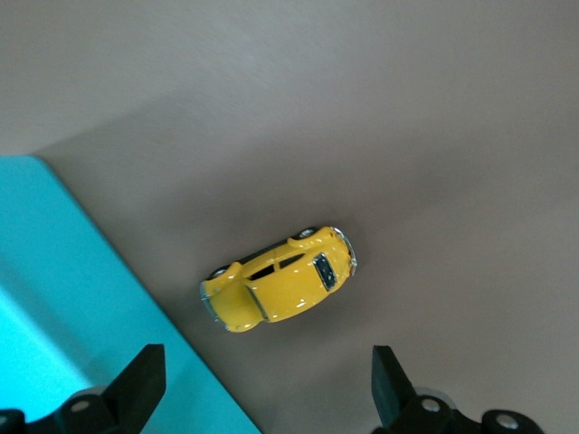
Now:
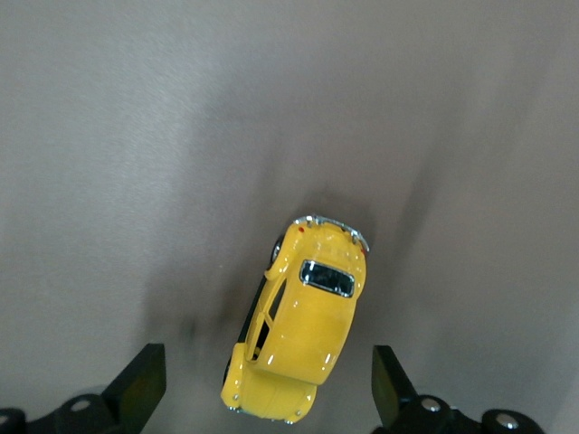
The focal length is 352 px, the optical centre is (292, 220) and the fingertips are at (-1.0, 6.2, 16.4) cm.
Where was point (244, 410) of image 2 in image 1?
[211, 301]
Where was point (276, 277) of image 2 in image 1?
[296, 247]
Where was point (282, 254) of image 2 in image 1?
[310, 238]
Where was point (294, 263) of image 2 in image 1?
[315, 249]
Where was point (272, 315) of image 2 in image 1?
[281, 266]
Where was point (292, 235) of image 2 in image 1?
[324, 233]
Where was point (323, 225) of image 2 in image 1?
[342, 242]
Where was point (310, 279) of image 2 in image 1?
[316, 263]
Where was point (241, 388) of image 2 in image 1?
[223, 288]
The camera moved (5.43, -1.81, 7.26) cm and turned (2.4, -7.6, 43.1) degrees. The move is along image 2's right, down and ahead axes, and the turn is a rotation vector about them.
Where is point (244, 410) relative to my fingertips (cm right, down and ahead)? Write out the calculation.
In image 1: (211, 301)
Lens distortion: small
Without the rotation = (211, 301) rotated by (-2.4, 7.6, -43.1) degrees = (336, 332)
Shift in x = 336 - 244 = 92 px
Pixels from centre = 336 - 292 = 44 px
Depth = (focal length * move right - pixels from centre * move ahead) / shift = (352 * 5.43 - 44 * 7.26) / 92 = (1911.36 - 319.44) / 92 = 1591.92 / 92 = 17.3 cm
Right of the camera = (x - centre x) * depth / focal length = (244 - 292) * 17.3 / 352 = -2.4 cm
Down from the camera = (y - centre y) * depth / focal length = (410 - 220) * 17.3 / 352 = 9.3 cm
From the fingertips = (right, down, depth) - fingertips = (-2.4, 9.3, 17.3) - (-1.0, 6.2, 16.4) = (-1.4, 3.1, 0.9) cm
Would closing now pinch that exact spot? no
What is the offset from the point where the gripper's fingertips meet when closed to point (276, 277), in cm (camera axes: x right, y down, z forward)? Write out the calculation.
In image 1: (296, 247)
Lens distortion: small
Without the rotation = (296, 247) rotated by (-2.4, 7.6, -43.1) degrees = (362, 234)
Shift in x = 362 - 276 = 86 px
Pixels from centre = 362 - 292 = 70 px
Depth = (focal length * move right - pixels from centre * move ahead) / shift = (352 * 5.43 - 70 * 7.26) / 86 = (1911.36 - 508.2) / 86 = 1403.16 / 86 = 16.3 cm
Right of the camera = (x - centre x) * depth / focal length = (276 - 292) * 16.3 / 352 = -0.7 cm
Down from the camera = (y - centre y) * depth / focal length = (277 - 220) * 16.3 / 352 = 2.6 cm
From the fingertips = (right, down, depth) - fingertips = (-0.7, 2.6, 16.3) - (-1.0, 6.2, 16.4) = (0.3, -3.6, -0.1) cm
Would closing now pinch that exact spot? no
